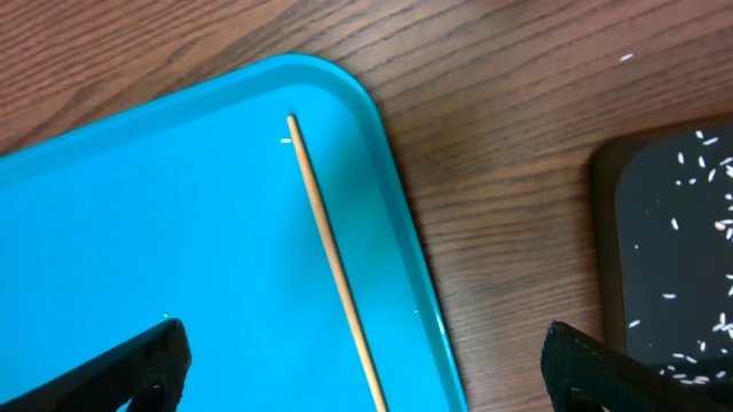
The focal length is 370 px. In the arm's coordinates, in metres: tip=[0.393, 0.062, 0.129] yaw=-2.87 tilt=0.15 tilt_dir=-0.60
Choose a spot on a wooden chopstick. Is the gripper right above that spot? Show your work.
Wooden chopstick: at (304, 161)
Where the gripper would land: (385, 195)
Offset right in the image ≈ -0.049 m
Offset up in the image ≈ 0.018 m
Image right, in the arm's axes = (cos(yaw), sin(yaw)) = (cos(-2.87), sin(-2.87)) = (-0.963, -0.268)
Image up, in the arm's axes = (-sin(yaw), cos(yaw)) = (0.268, -0.963)
Move = offset right × image right + offset up × image up = -0.049 × (-0.963, -0.268) + 0.018 × (0.268, -0.963) = (0.052, -0.004) m
New position = tip + move = (0.393, 0.062) + (0.052, -0.004) = (0.445, 0.058) m
Distance to move = √(0.052² + (-0.004)²) = 0.052 m
Lined up (within 0.02 m)? 0.052 ≥ 0.02, so no
